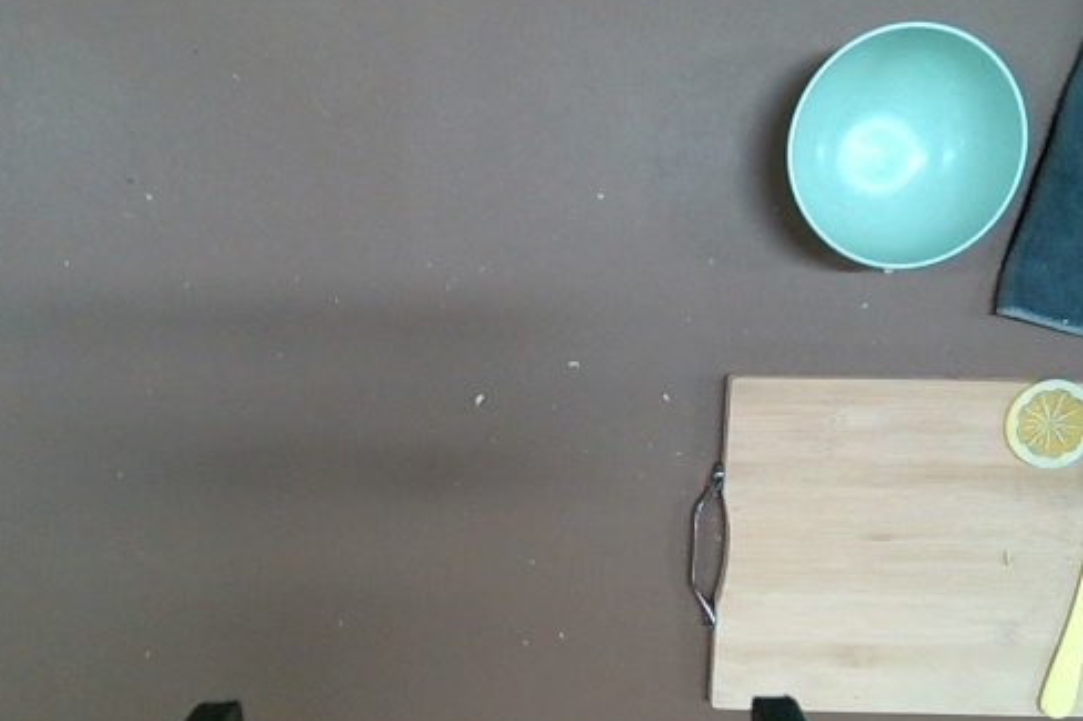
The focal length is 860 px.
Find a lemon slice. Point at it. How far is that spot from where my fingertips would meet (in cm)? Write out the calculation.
Where the fingertips would meet: pixel (501, 713), depth: about 16.4 cm
Lemon slice: pixel (1053, 418), depth: about 54.7 cm
Forward = object depth - fingertip depth = 54.7 - 16.4 = 38.3 cm
Right of the fingertips: about 32.8 cm
Down from the fingertips: about -4.8 cm
Total distance = sqrt(forward^2 + right^2 + down^2) = sqrt(38.3^2 + 32.8^2 + (-4.8)^2) = 50.7 cm
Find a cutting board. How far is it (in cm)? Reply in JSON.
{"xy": [899, 575], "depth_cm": 57.6}
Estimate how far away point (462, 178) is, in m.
0.54
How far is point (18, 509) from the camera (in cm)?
59.7
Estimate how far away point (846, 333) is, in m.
0.56
